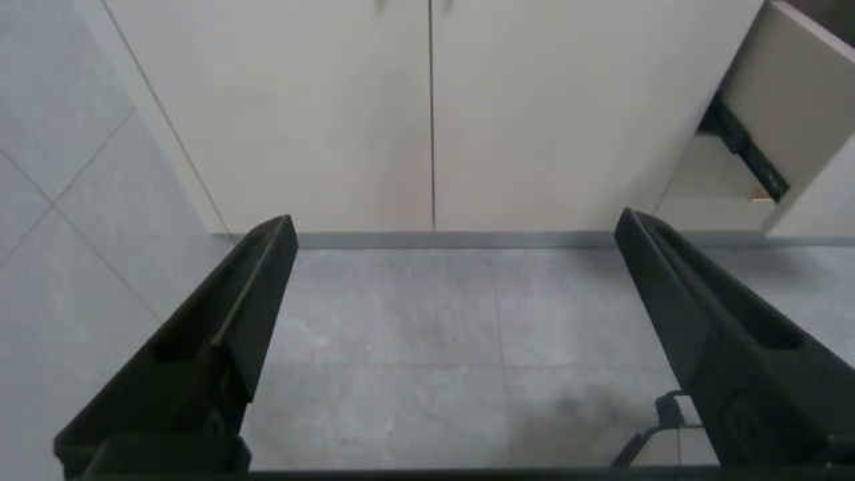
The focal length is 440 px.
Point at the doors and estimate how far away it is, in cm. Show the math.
Location: (422, 107)
Endpoints: (167, 116), (700, 116)
Span in pixels = 700 - 167 = 533 px
Physical span ≈ 82.7 cm
Distance = focal length * physical span / span in pixels = 440 * 82.7 / 533 = 68.3 cm
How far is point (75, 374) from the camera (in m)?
0.550
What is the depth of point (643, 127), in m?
0.679
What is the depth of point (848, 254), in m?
0.974
